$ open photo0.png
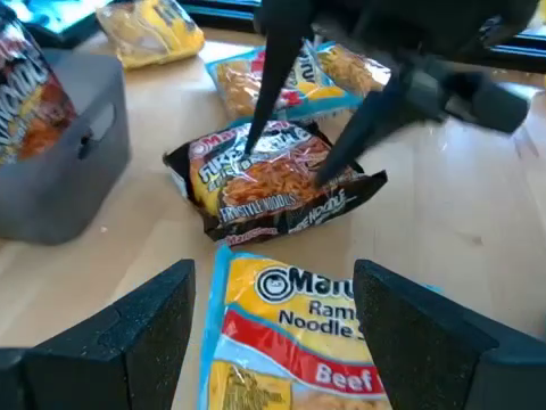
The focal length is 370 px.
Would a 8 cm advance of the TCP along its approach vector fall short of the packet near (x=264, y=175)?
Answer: Yes
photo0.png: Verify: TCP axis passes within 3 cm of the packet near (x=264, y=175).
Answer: Yes
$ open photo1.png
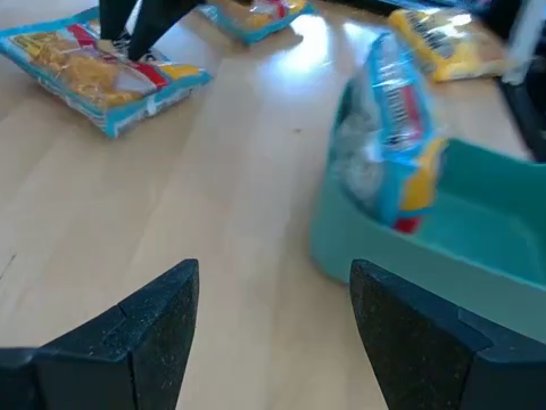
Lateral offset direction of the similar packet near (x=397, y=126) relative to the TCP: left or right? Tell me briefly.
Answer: Right, as far as I can tell.
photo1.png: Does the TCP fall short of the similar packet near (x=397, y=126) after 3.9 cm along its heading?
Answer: Yes
